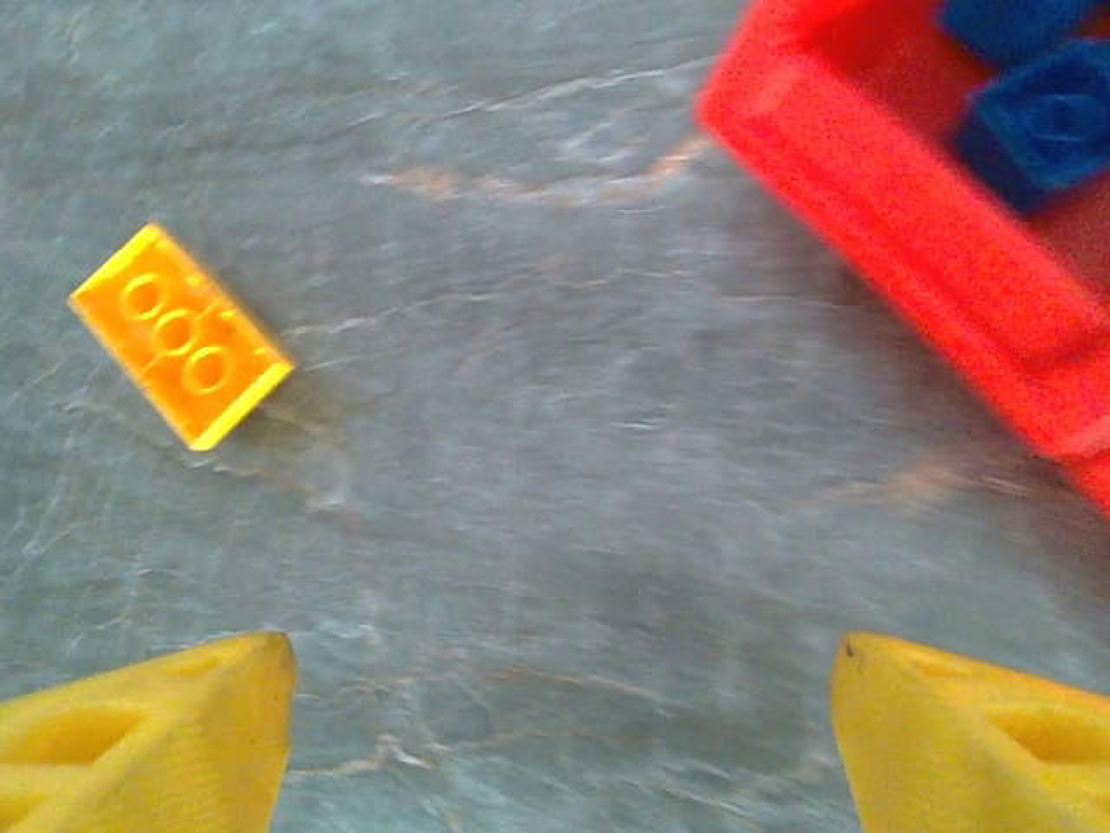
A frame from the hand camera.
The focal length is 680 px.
Across the image, toward the yellow-orange brick located at (179, 335), which way does the red tray located at (869, 176) need to go? Left or right?
(A) left (B) right
A
Is the width of the yellow-orange brick located at (179, 335) shorter than 6 cm?
(A) Yes (B) No
A
For the red tray located at (869, 176) to reach the yellow-orange brick located at (179, 335), which vertical direction in the image does it need to move?
(A) down (B) up
A
